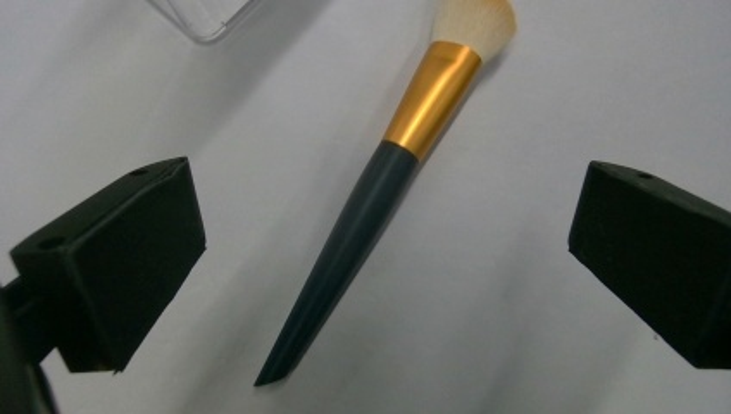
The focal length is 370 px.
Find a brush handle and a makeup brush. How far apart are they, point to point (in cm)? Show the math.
Brush handle: at (381, 185), depth ≈ 13.6 cm
Makeup brush: at (473, 30), depth ≈ 14.4 cm
Difference in the image plane ≈ 7.1 cm
Depth difference = 14.4 - 13.6 = 0.8 cm
Distance = √(difference in the image plane² + depth difference²) = √(7.1² + 0.8²) = 7.1 cm
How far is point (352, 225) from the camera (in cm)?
13.7
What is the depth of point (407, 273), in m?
0.146
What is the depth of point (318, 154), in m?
0.150
